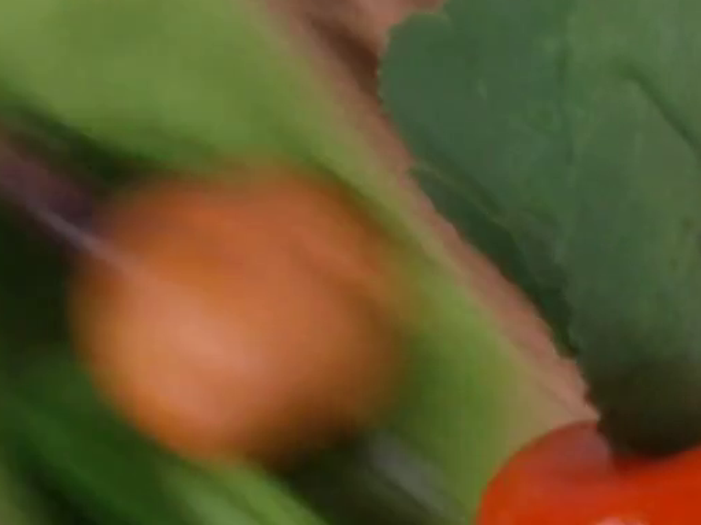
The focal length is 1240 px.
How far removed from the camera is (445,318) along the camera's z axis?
0.320m

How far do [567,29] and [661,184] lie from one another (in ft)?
0.052

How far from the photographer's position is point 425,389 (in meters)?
0.329

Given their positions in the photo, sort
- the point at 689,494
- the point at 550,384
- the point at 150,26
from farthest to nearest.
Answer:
the point at 150,26 → the point at 550,384 → the point at 689,494

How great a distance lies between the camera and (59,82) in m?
0.417

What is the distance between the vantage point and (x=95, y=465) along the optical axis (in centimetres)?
35.0

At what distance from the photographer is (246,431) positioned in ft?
1.052

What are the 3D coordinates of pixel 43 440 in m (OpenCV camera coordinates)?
(-0.089, 0.052, 0.353)

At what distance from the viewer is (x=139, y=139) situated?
42.7 cm

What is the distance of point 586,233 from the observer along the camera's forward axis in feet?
0.349

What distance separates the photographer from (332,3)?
39.7cm

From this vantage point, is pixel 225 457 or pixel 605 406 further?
pixel 225 457

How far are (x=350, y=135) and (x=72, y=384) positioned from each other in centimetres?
11.2

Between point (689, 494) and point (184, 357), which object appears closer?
point (689, 494)

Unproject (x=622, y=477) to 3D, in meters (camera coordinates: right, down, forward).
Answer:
(0.021, 0.017, 0.099)

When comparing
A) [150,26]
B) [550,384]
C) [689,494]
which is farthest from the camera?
[150,26]

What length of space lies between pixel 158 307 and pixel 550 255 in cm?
22.3

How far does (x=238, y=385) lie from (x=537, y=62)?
8.47 inches

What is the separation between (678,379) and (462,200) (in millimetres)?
24

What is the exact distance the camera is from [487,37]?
0.114 meters

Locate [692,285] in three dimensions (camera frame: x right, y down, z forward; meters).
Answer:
(0.027, 0.002, 0.104)

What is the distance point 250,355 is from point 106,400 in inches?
2.66
